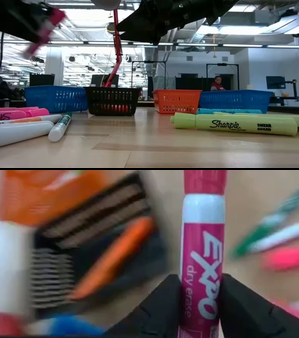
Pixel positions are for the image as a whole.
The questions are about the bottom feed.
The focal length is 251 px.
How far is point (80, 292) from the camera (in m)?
0.27
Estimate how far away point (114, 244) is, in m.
0.30
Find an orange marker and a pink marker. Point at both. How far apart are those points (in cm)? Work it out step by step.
Orange marker: at (112, 256), depth ≈ 27.2 cm
Pink marker: at (202, 234), depth ≈ 9.1 cm
Offset in the image plane ≈ 8.1 cm
Depth offset = 27.2 - 9.1 = 18.1 cm
Distance = sqrt(offset in the image plane^2 + depth offset^2) = sqrt(8.1^2 + 18.1^2) = 19.8 cm
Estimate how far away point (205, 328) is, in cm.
9.3
